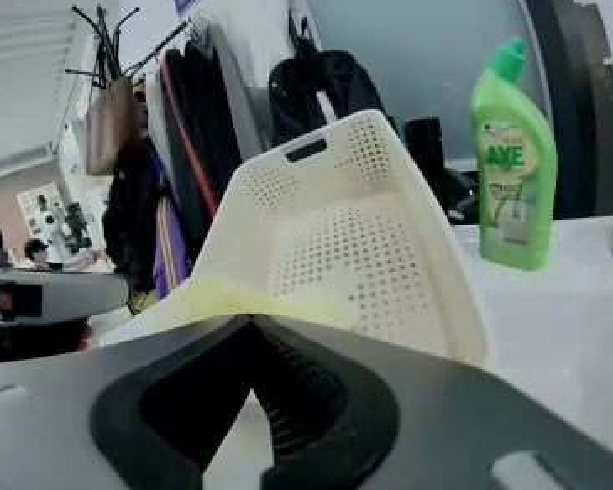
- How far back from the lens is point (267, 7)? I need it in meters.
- Approx. 0.536 meters.
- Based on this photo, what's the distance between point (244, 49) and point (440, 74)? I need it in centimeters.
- Approx. 77.4 centimeters.
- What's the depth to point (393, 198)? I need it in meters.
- Approx. 0.409 meters.
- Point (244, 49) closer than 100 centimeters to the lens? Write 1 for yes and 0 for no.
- 1
